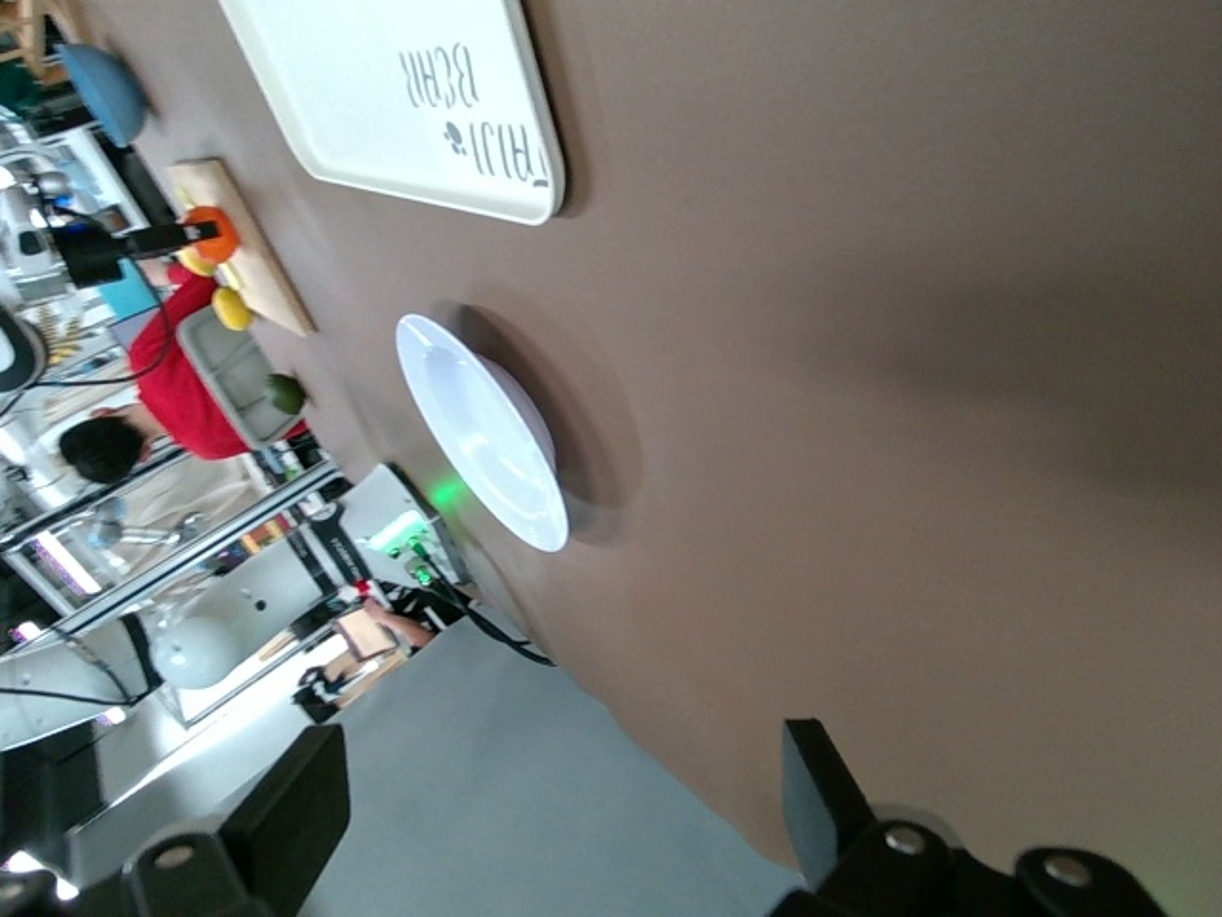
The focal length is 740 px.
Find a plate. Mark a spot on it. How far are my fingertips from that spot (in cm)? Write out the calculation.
Where the fingertips would meet: pixel (566, 730), depth: about 16.4 cm
Plate: pixel (487, 432), depth: about 64.1 cm
Ahead = object depth - fingertip depth = 64.1 - 16.4 = 47.7 cm
Right of the fingertips: about -10.0 cm
Down from the fingertips: about -8.5 cm
Straight-line distance = sqrt(ahead^2 + right^2 + down^2) = sqrt(47.7^2 + (-10.0)^2 + (-8.5)^2) = 49.5 cm
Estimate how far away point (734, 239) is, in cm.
29.8
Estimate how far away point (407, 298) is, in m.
0.646
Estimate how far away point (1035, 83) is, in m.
0.184
